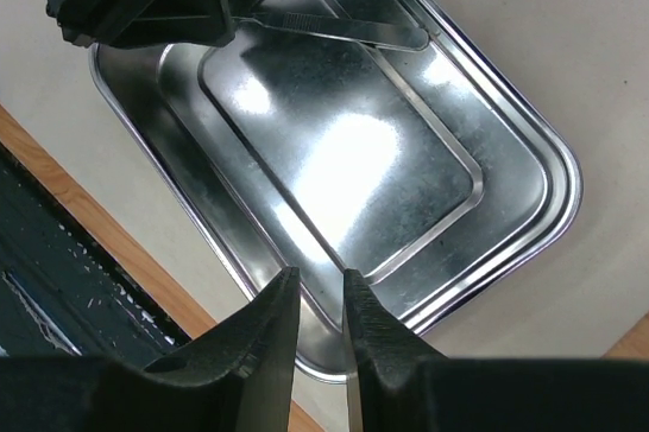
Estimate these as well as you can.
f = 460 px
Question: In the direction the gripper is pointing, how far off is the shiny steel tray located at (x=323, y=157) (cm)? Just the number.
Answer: 11.6

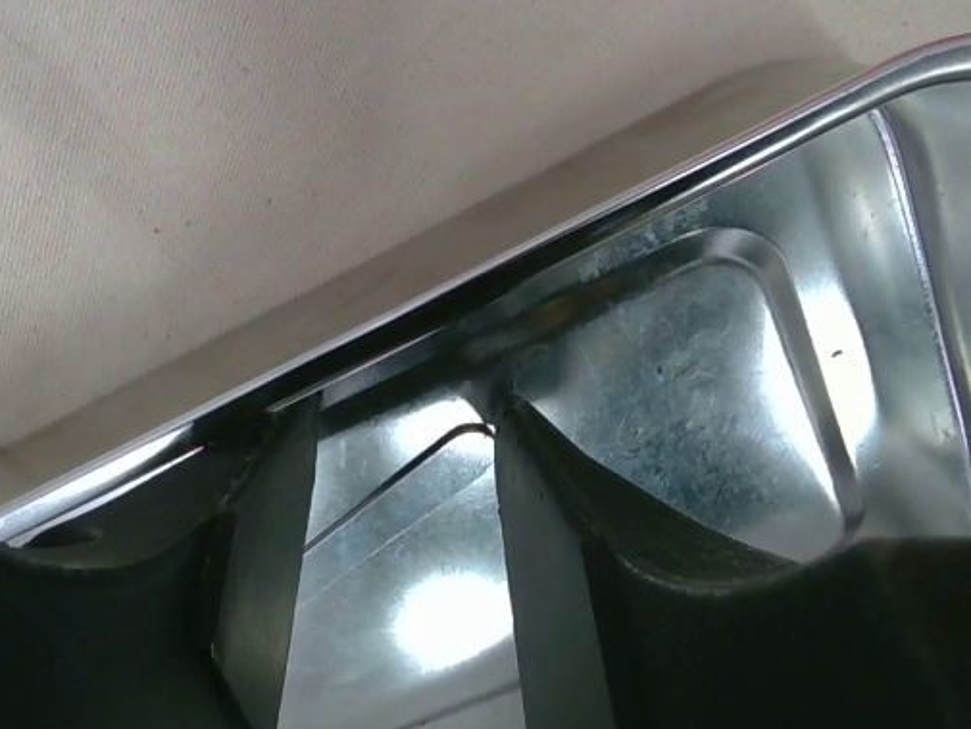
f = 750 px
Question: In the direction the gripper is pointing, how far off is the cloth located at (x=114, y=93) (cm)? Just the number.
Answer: 2.4

